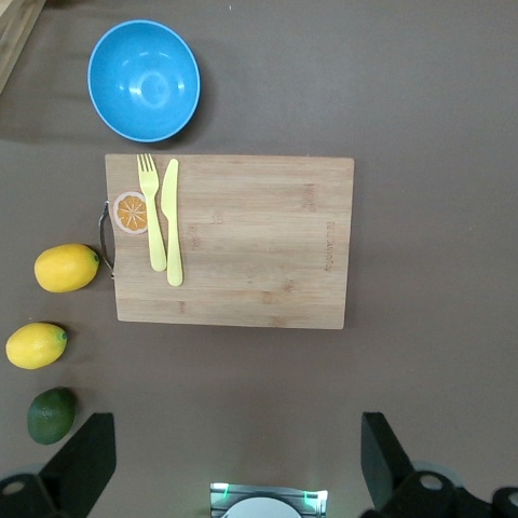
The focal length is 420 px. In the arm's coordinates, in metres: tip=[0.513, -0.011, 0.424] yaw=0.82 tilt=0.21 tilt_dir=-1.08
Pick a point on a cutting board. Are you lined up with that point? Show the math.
Cutting board: pixel (266, 220)
Going straight down, the gripper lands at: (278, 223)
Gap right in the picture ≈ -0.016 m
Gap up in the picture ≈ 0.004 m
Picture right, in the arm's axes = (cos(yaw), sin(yaw)) = (cos(0.82), sin(0.82)) = (0.682, 0.731)
Picture up, in the arm's axes = (-sin(yaw), cos(yaw)) = (-0.731, 0.682)
Move = gap right × picture right + gap up × picture up = -0.016 × (0.682, 0.731) + 0.004 × (-0.731, 0.682) = (-0.014, -0.009) m
New position = tip + move = (0.513, -0.011) + (-0.014, -0.009) = (0.499, -0.020) m
Distance to move = √((-0.014)² + (-0.009)²) = 0.017 m
Lined up (within 0.02 m)? 0.017 < 0.02, so yes
